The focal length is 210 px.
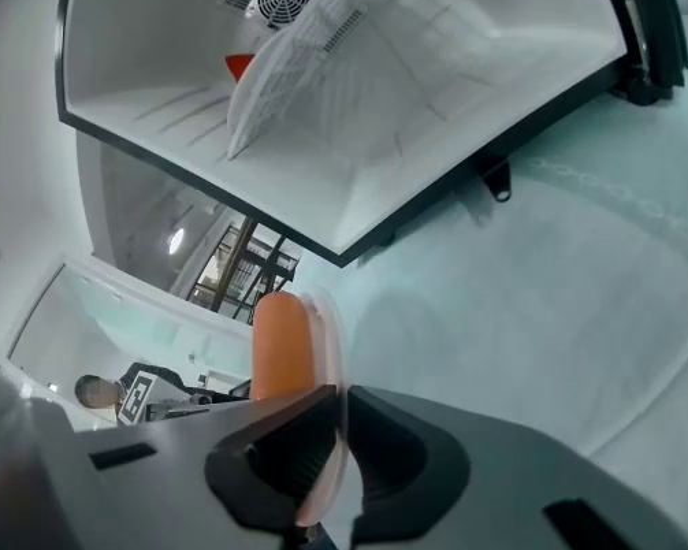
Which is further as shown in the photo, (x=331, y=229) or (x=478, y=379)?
(x=331, y=229)

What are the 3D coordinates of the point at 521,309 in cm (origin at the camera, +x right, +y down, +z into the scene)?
(12.5, 2.3, 11.8)

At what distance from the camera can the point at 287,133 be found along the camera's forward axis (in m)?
0.30

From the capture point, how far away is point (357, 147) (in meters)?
0.34

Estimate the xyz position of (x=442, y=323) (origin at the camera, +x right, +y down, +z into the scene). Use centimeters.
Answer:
(8.6, 4.2, 16.8)

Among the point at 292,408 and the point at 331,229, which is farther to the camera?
the point at 331,229

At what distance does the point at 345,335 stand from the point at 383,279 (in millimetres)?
92

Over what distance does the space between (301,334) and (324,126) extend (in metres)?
0.35

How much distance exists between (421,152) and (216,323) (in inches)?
70.04

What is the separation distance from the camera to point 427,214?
0.775 feet

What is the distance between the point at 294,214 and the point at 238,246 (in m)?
1.11

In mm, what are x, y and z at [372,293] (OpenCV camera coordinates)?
(37, 24, 263)

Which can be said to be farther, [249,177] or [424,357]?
[249,177]

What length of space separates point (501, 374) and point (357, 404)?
0.10 meters

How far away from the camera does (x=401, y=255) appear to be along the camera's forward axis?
0.812 ft

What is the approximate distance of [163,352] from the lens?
1299 millimetres

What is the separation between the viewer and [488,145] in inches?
5.65

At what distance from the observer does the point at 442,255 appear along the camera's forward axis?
197mm

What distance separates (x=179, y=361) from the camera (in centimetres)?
136.7

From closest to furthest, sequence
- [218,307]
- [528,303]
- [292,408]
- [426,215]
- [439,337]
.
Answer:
[292,408], [528,303], [439,337], [426,215], [218,307]

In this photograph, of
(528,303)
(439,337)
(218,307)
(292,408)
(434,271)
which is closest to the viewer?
(292,408)

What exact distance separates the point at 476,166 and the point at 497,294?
0.388 feet

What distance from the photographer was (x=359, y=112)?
0.962 ft
